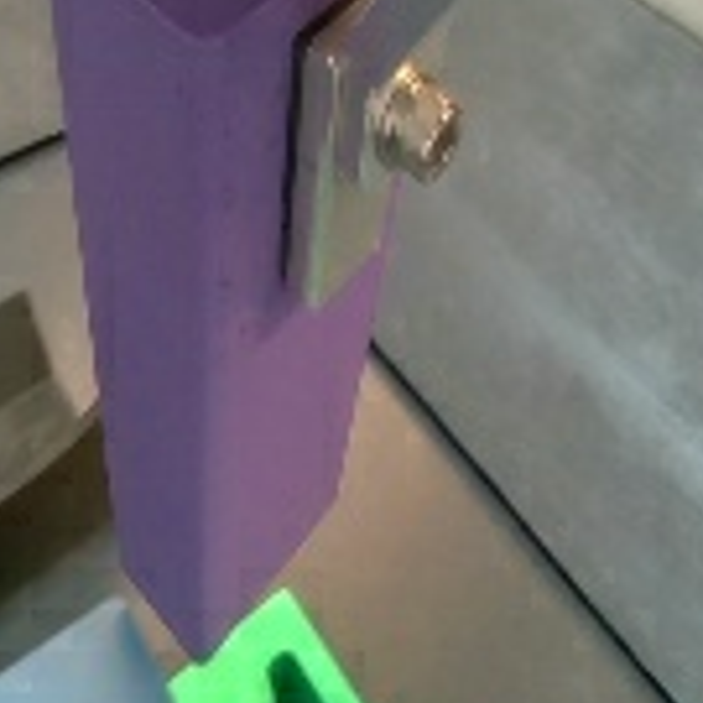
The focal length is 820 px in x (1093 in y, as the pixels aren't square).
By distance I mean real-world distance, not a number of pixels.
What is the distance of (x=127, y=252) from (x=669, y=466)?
13.62 inches

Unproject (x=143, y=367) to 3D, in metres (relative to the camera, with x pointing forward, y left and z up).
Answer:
(0.169, 0.044, -0.002)

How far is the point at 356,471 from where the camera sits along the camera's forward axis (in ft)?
1.507

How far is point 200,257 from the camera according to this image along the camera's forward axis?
143 mm

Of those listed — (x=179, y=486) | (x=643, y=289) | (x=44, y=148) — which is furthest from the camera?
(x=44, y=148)

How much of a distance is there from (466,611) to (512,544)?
44 millimetres

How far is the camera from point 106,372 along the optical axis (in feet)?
0.591

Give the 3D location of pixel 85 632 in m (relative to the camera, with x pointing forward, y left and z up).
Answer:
(0.221, 0.075, -0.060)

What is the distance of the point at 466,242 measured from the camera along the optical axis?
0.493 metres

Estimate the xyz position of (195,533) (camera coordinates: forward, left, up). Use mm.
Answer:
(187, 37, -32)

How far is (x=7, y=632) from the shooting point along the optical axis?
371mm

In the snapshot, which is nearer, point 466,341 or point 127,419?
point 127,419

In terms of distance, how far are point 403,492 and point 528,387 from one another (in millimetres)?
80

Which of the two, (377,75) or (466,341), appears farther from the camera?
(466,341)

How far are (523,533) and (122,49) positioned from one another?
37.0 centimetres

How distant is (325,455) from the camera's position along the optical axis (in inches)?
8.81

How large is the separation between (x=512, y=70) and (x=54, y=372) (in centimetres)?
29.9

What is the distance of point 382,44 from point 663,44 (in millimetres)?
380

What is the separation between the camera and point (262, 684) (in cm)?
33.2

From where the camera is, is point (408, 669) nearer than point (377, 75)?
No

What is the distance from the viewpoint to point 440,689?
0.402 metres

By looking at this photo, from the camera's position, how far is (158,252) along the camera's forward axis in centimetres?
14.9

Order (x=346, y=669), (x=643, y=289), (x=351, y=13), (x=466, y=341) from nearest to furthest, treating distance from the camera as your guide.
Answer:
(x=351, y=13)
(x=346, y=669)
(x=643, y=289)
(x=466, y=341)
